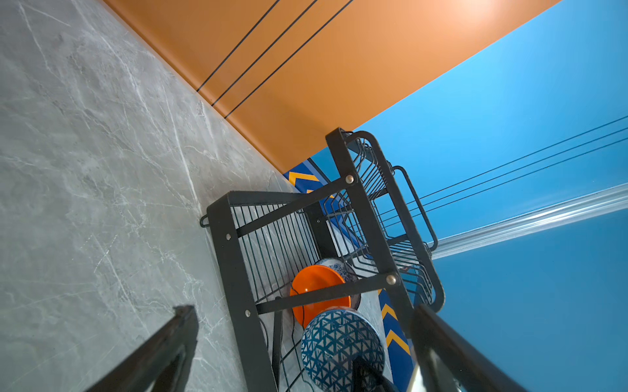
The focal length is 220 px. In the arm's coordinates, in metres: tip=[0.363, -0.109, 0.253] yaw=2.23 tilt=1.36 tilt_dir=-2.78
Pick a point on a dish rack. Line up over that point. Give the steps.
Dish rack: at (234, 271)
Where the gripper would land: (88, 368)
Gap right in the picture ≈ 0.092 m
Gap up in the picture ≈ 0.101 m
Picture right, in the arm's axes = (cos(yaw), sin(yaw)) = (cos(2.23), sin(2.23)) = (-0.612, 0.790)
Picture up, in the arm's axes = (-sin(yaw), cos(yaw)) = (-0.790, -0.612)
Move = gap right * picture right + gap up * picture up = 0.092 * (-0.612, 0.790) + 0.101 * (-0.790, -0.612) = (-0.136, 0.011) m
Target = tip + move = (0.363, -0.109) + (-0.136, 0.011) = (0.227, -0.098) m
Length of the move = sqrt((-0.136)^2 + 0.011^2) = 0.136 m
Lined up to begin with (within 0.02 m)? 0.136 >= 0.02, so no
